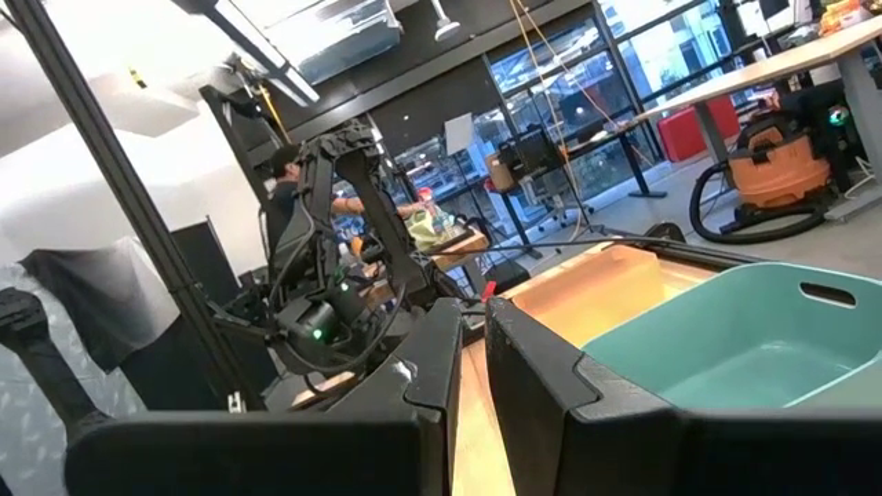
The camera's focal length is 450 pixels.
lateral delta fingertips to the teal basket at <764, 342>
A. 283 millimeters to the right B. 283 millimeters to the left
A

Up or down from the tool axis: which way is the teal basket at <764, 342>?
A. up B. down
B

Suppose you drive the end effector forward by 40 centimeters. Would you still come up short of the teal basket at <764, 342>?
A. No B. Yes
A

